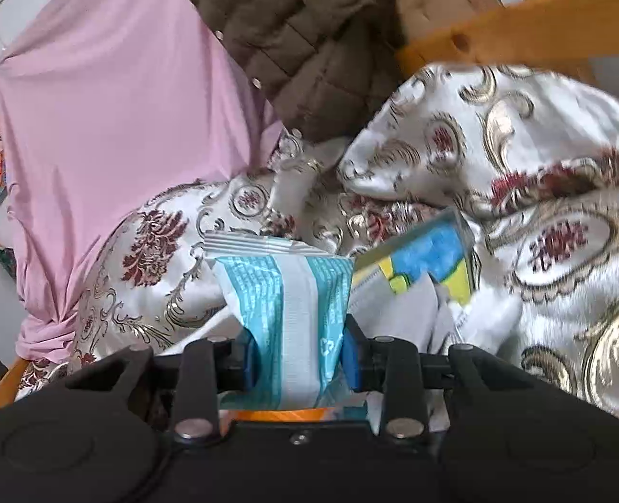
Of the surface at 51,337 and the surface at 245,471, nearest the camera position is the surface at 245,471.
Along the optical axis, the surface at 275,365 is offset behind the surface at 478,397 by 5.0 centimeters.
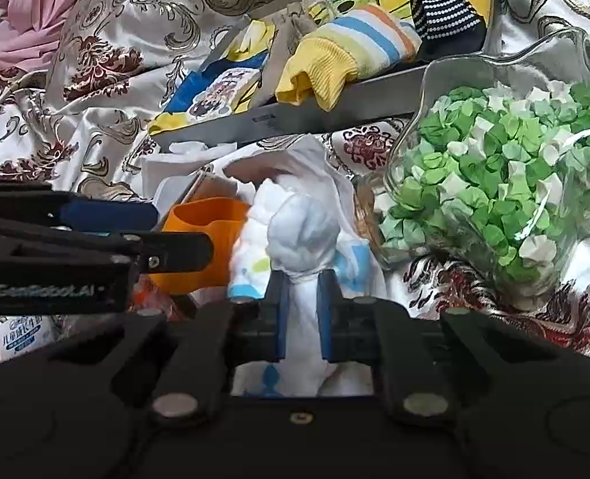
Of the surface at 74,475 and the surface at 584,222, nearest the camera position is the surface at 74,475.
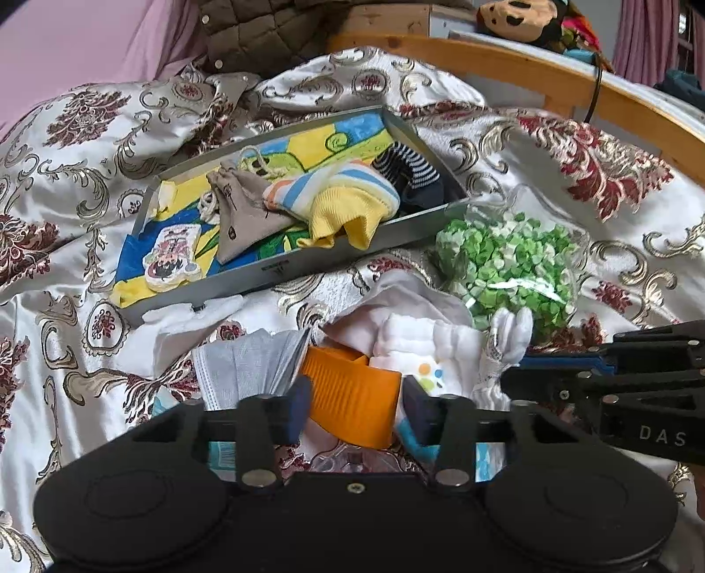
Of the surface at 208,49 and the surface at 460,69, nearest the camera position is the surface at 460,69.
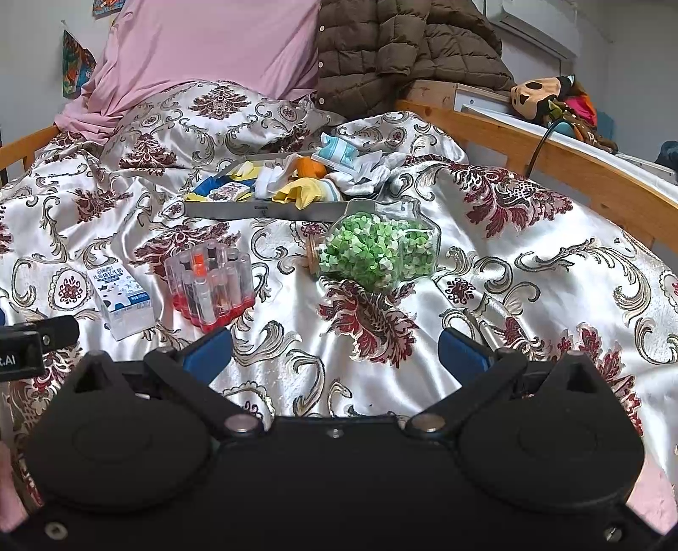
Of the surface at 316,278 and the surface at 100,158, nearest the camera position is the surface at 316,278.
